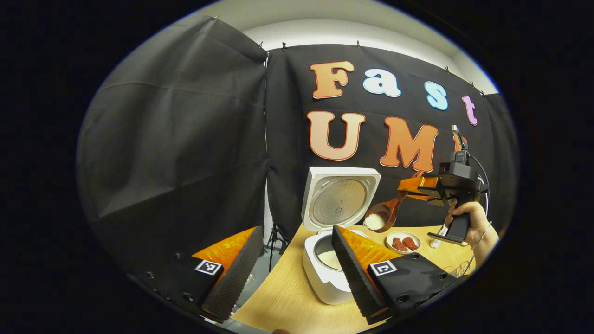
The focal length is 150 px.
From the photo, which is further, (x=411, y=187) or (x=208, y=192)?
(x=208, y=192)

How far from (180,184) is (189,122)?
0.26 metres

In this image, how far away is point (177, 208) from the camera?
38.3 cm

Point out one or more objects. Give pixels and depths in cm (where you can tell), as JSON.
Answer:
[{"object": "pale wooden table", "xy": [283, 302]}, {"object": "white square rice cooker", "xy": [327, 273], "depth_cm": 28.5}, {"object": "dark brown wooden spoon", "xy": [382, 215], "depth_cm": 27.1}]

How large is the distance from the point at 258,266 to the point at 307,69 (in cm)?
183.9

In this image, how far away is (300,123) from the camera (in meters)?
0.87

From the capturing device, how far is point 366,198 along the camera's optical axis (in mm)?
431

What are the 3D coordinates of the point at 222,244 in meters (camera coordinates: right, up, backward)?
(-0.065, -0.075, -0.101)

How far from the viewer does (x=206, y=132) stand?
0.50 meters

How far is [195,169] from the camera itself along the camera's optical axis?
18.29 inches

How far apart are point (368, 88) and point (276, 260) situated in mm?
1723

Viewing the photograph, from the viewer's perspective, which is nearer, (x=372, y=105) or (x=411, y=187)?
(x=411, y=187)

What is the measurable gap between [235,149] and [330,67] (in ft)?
2.61

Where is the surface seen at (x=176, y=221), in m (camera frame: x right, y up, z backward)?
(-0.438, -0.215, -0.368)

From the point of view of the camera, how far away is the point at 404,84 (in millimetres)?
582

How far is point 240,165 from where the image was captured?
72.7cm

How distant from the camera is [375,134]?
2.338 feet
